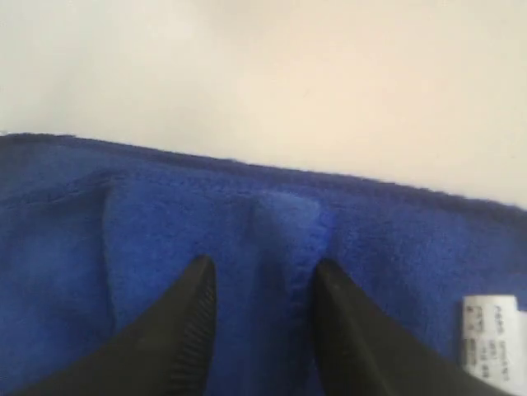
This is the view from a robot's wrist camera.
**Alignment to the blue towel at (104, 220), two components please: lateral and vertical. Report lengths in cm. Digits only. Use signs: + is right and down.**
[-5.6, -0.6]

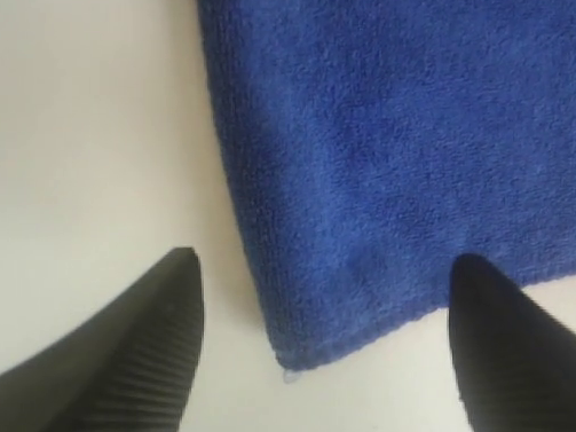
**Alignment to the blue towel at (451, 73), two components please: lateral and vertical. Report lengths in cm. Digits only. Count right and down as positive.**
[3.9, -3.2]

